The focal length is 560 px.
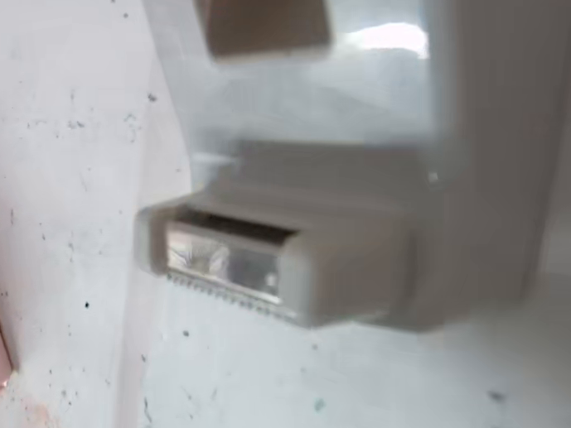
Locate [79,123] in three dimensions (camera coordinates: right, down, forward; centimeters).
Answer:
(-6.8, -2.8, 17.5)

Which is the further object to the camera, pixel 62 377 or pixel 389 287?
pixel 62 377

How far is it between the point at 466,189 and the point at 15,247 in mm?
190

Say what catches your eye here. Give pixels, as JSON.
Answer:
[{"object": "clear tape strip", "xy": [134, 360]}]

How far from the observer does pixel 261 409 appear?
0.140 m

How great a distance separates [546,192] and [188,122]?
5.6 centimetres

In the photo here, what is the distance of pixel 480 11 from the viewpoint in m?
0.075

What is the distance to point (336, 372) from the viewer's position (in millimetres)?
126

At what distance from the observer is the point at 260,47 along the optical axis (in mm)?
84

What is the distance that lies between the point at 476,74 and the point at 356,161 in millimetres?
16

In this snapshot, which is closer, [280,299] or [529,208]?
[280,299]

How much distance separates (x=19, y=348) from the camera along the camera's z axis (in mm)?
222

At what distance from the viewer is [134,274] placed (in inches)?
6.51

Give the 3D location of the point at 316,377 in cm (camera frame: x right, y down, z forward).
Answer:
(0.5, 3.4, 12.9)

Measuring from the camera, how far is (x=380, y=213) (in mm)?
81

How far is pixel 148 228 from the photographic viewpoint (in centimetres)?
9.0
